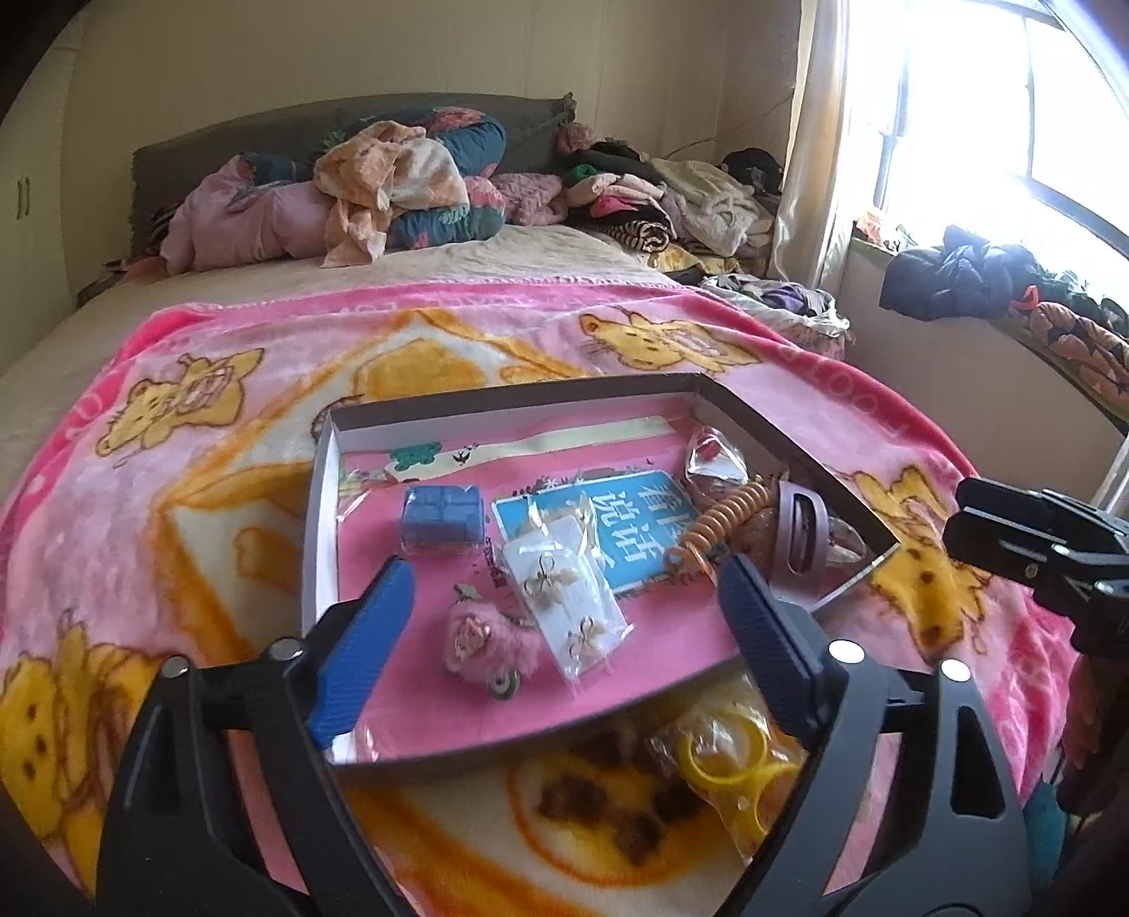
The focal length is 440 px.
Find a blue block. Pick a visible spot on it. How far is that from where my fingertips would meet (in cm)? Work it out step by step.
Where the fingertips would meet: at (562, 562), depth ≈ 13.1 cm
Blue block: at (441, 517), depth ≈ 21.0 cm
Forward = object depth − fingertip depth = 21.0 − 13.1 = 7.9 cm
Right of the fingertips ≈ -6.1 cm
Down from the fingertips ≈ -0.1 cm
Straight-line distance = √(forward² + right² + down²) = √(7.9² + (-6.1)² + (-0.1)²) = 10.0 cm
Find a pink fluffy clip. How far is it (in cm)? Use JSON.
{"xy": [492, 651], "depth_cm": 15.3}
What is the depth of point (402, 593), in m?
0.104
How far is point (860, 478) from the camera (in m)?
0.318
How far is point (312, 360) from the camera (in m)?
0.394
